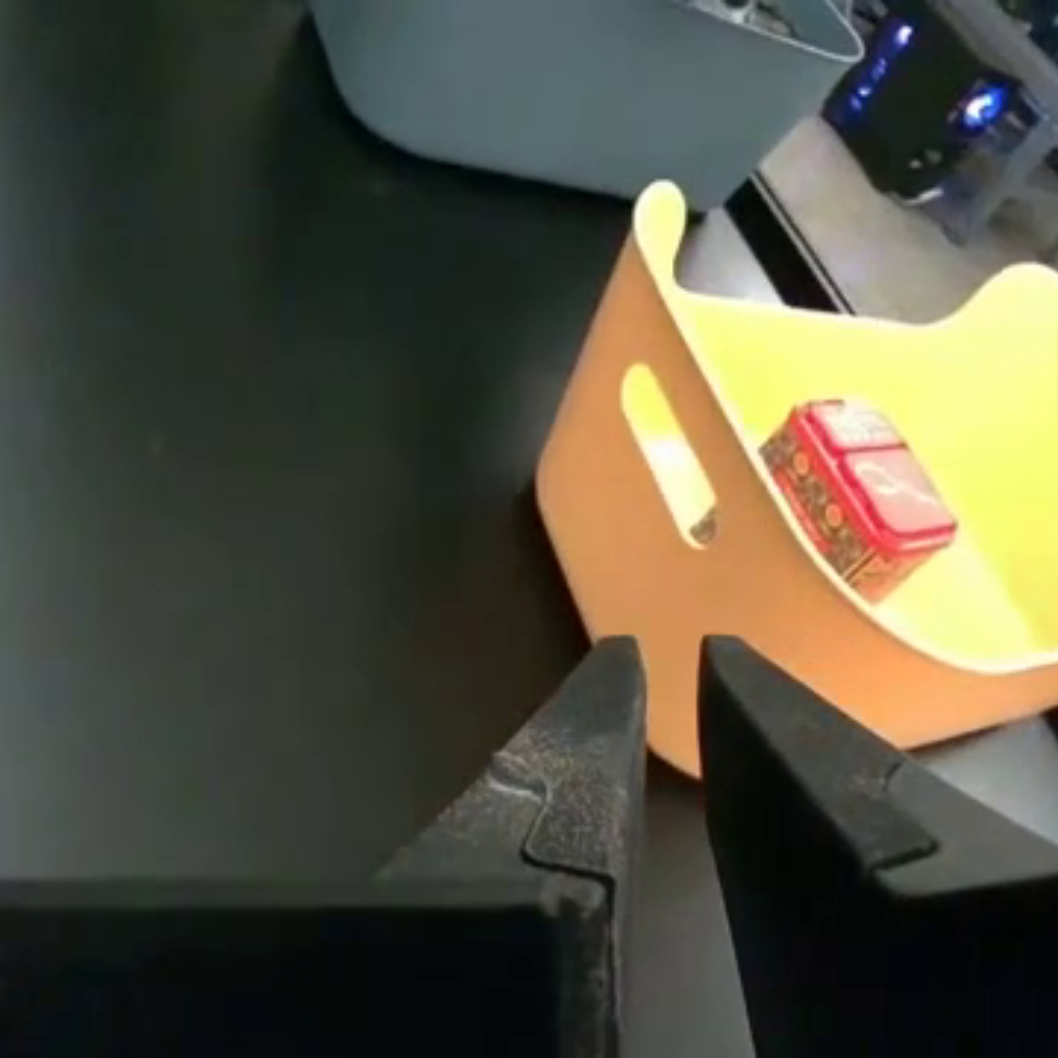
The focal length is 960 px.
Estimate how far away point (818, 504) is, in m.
0.329
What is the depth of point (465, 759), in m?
0.283
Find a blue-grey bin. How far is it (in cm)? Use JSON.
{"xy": [606, 98], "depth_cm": 45.6}
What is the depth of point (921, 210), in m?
2.961
